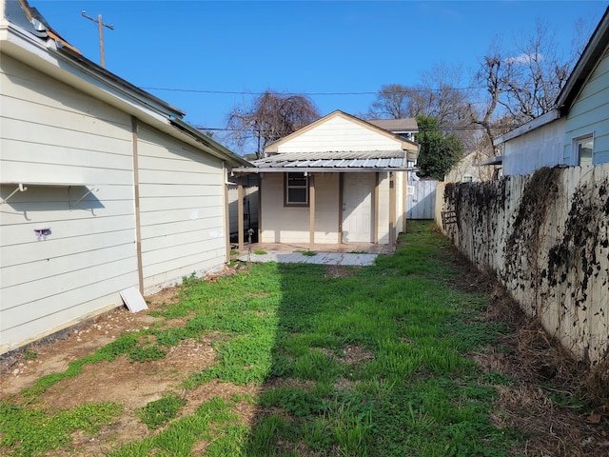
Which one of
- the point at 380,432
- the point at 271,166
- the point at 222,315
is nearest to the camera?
the point at 380,432

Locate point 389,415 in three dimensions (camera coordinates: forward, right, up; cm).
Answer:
(293, 63, -138)

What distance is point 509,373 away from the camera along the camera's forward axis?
3523mm

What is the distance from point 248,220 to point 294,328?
9.44 meters

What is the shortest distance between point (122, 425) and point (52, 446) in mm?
438

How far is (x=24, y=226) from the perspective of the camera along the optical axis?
4.15 m

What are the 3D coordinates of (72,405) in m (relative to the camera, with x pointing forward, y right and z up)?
(3.19, -1.87, -1.42)

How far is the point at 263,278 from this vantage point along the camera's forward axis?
25.0ft

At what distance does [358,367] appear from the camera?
3.73 metres

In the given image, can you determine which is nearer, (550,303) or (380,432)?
(380,432)

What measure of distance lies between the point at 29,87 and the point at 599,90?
7.00 meters

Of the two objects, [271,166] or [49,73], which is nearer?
[49,73]

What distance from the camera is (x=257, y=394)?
3.31 metres

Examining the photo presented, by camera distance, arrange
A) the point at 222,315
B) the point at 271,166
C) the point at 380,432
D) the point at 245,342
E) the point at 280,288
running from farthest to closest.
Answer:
the point at 271,166 → the point at 280,288 → the point at 222,315 → the point at 245,342 → the point at 380,432

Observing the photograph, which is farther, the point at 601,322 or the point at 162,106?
the point at 162,106

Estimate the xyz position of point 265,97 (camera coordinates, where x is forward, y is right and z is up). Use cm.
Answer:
(2598, -253, 858)

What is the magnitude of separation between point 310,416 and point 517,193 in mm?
3925

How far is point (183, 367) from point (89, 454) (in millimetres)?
1346

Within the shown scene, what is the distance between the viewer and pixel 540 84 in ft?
69.7

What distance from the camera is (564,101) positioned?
6.17m

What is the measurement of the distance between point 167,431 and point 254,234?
35.3ft

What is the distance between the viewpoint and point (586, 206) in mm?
3252

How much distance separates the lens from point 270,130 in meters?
26.1
